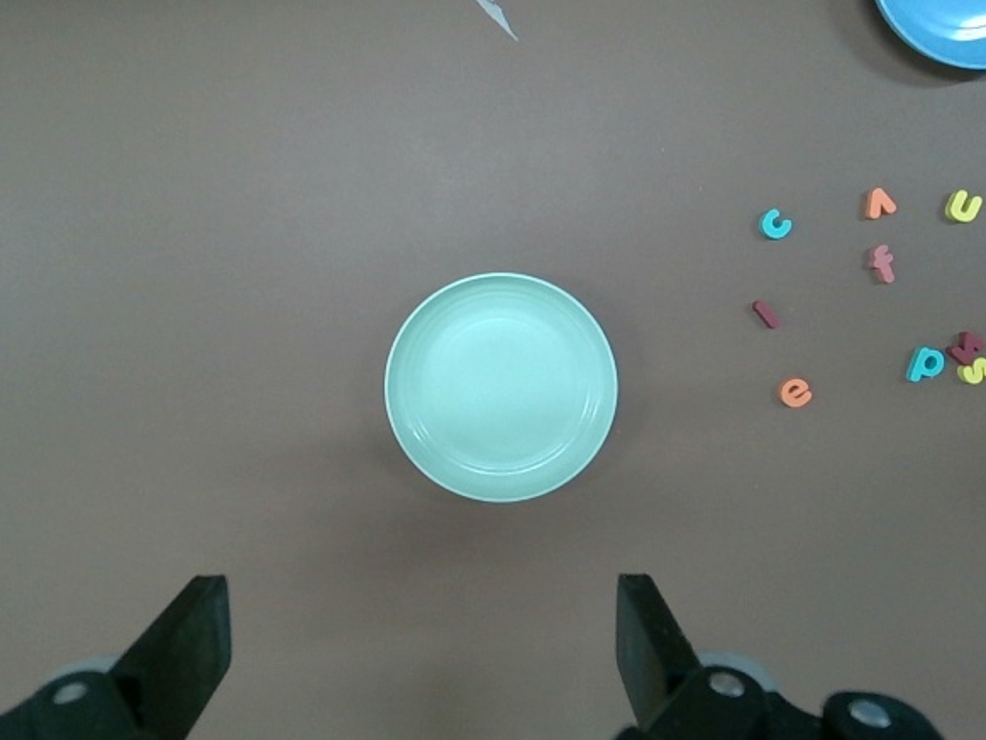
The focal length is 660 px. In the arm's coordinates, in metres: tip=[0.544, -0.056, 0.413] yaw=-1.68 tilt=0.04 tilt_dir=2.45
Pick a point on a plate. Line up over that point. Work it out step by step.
Plate: pixel (500, 368)
Spot straight below the gripper: (466, 352)
Error right in the image: about 0.030 m
Error up in the image: about -0.015 m
Image right, in the arm's axes = (cos(yaw), sin(yaw)) = (cos(-1.68), sin(-1.68)) = (-0.109, -0.994)
Image up, in the arm's axes = (-sin(yaw), cos(yaw)) = (0.994, -0.109)
Move = error right * image right + error up * image up = 0.030 * (-0.109, -0.994) + (-0.015) * (0.994, -0.109) = (-0.018, -0.028) m
Target = tip + move = (0.544, -0.056) + (-0.018, -0.028) = (0.526, -0.084) m
Length of the move = sqrt((-0.018)^2 + (-0.028)^2) = 0.033 m
Lined up before the move (within 0.02 m)? 0.033 >= 0.02, so no
